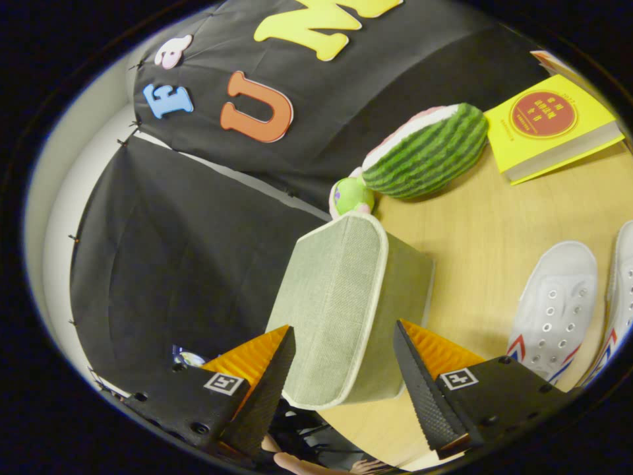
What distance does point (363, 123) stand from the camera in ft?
1.789

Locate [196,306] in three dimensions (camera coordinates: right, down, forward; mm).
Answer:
(-613, 380, 912)

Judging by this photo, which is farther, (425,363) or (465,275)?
(465,275)

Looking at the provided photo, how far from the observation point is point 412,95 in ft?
1.283

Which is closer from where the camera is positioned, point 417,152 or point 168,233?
point 417,152

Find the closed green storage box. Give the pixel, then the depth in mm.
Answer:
[345, 304], 220 mm

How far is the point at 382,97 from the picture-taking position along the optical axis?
43.7 centimetres

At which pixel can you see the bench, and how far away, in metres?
(481, 225), 0.257 metres

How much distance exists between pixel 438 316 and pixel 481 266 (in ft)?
0.337

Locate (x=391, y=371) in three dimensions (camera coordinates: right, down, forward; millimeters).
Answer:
(95, 205, 223)

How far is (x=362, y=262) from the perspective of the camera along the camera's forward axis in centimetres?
23.8

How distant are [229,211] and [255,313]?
0.578 m

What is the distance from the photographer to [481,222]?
10.19 inches

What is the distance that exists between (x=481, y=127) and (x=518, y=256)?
0.831ft

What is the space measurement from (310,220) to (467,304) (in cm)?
85.9

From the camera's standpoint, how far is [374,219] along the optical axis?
0.834 feet

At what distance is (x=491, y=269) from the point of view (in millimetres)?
212

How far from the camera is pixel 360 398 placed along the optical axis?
0.637 feet

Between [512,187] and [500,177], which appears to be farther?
[500,177]
